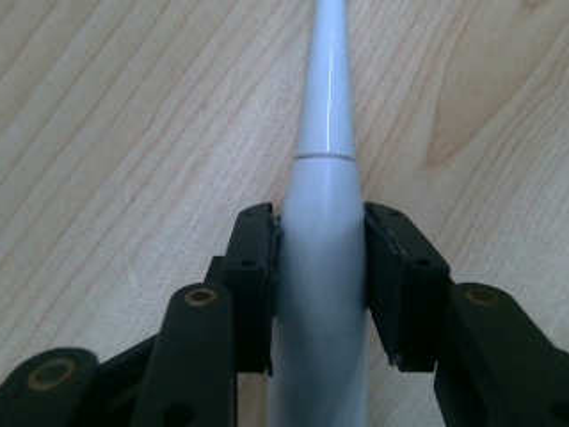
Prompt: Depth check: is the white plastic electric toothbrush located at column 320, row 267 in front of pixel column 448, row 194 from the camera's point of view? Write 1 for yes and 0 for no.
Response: 1

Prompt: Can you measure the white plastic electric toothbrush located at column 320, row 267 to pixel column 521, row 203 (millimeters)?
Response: 70 mm

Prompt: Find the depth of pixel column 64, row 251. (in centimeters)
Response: 11.3 cm

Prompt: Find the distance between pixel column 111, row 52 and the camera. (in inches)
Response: 4.5 in

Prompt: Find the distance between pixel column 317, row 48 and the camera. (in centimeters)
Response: 9.9 cm

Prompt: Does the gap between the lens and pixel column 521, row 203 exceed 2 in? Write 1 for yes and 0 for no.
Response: 1

